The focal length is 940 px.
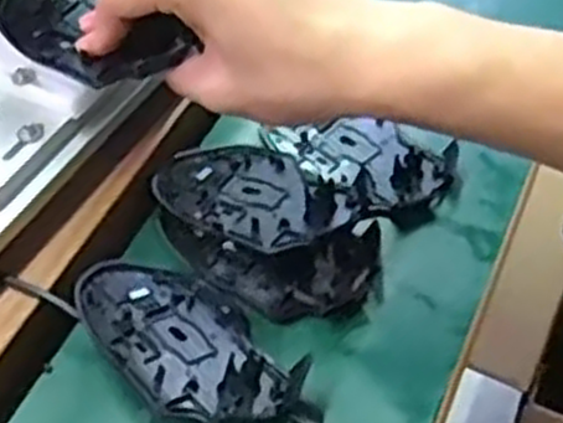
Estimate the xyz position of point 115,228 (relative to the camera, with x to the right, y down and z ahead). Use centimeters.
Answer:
(-8.2, 0.9, 46.3)

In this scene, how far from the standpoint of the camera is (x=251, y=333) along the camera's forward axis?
440 millimetres

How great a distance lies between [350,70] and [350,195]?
11.3 centimetres

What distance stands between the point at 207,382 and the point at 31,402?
88 mm

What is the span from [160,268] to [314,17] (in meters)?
0.153

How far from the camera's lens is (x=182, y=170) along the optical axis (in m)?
0.505

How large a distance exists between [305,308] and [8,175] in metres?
0.156

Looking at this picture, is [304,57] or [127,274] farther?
[127,274]

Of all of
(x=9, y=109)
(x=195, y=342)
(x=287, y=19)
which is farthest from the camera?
(x=9, y=109)

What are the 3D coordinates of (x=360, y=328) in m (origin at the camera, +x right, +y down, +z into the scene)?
(0.038, 0.056, 0.452)

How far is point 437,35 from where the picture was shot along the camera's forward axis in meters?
0.371

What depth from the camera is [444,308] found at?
0.458 meters

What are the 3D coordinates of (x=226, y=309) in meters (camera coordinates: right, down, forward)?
(-0.026, 0.047, 0.448)

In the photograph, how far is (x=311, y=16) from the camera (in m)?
0.376

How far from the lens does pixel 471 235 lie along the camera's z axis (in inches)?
18.94

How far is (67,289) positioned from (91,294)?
0.015 m

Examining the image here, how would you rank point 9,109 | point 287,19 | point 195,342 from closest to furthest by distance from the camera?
point 287,19
point 195,342
point 9,109

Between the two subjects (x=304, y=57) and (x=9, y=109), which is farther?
(x=9, y=109)

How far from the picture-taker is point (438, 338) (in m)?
0.447

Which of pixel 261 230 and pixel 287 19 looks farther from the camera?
pixel 261 230

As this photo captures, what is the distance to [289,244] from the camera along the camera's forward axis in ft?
1.487

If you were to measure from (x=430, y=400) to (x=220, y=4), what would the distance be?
7.73 inches

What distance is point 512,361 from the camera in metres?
0.825
